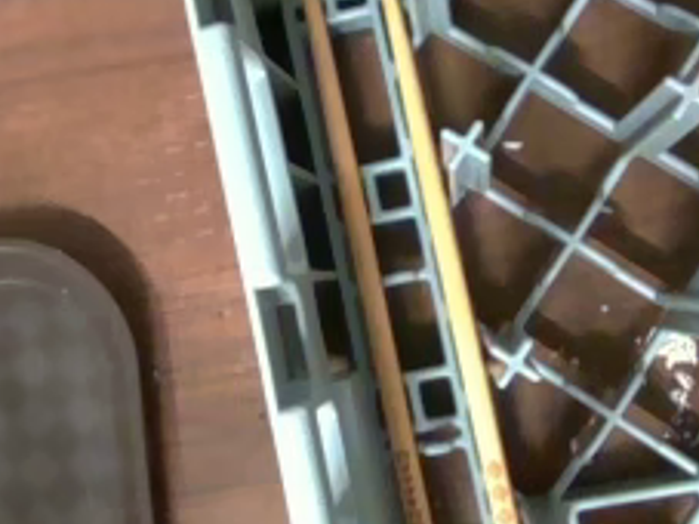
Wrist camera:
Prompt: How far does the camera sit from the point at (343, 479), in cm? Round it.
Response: 26 centimeters

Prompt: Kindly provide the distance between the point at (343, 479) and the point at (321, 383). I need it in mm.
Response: 25 millimeters

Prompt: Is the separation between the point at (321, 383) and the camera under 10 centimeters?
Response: No

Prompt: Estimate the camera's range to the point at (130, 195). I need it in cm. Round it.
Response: 35 centimeters

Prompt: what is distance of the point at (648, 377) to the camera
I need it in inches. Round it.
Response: 13 inches

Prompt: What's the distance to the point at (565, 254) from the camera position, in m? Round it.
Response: 0.31 meters

